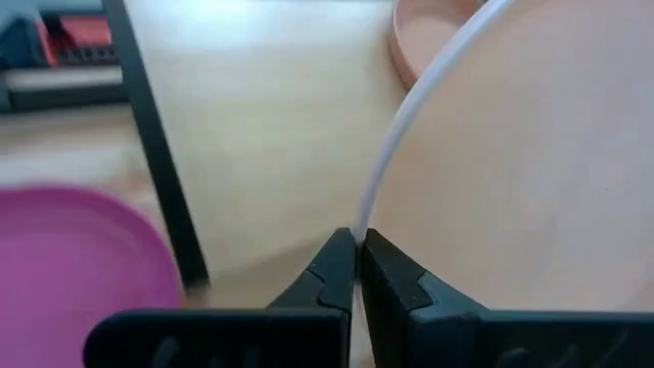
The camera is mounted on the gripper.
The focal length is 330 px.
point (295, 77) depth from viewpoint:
24.6 cm.
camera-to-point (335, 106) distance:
25.1 cm.
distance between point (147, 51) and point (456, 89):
19.4 cm.
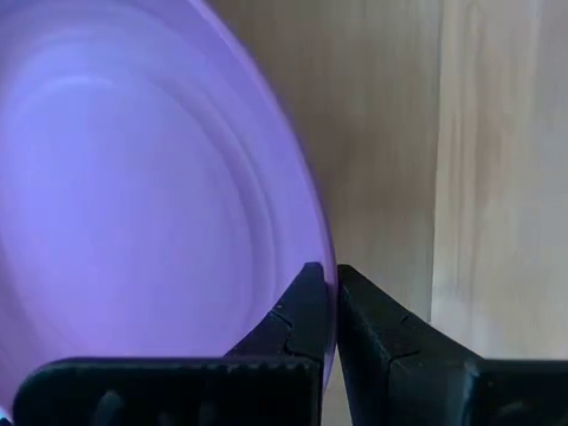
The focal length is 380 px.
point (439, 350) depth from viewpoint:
5.9 cm.
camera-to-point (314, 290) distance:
8.6 cm.
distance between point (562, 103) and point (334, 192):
15.3 cm.
